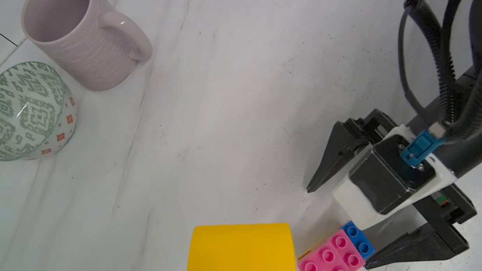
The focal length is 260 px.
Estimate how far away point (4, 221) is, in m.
0.326
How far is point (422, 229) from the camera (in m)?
0.223
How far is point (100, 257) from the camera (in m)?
0.299
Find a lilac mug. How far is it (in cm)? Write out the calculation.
Location: (87, 36)
Opposite edges: (56, 62), (109, 3)
Apparent span = √((109 − 56)² + (62 − 3)²) = 79 px
True span ≈ 8.7 cm
Distance from the camera = focal length × true span ÷ apparent span = 260 × 8.7 ÷ 79 = 28.6 cm
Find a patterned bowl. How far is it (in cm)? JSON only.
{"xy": [25, 117], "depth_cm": 33.5}
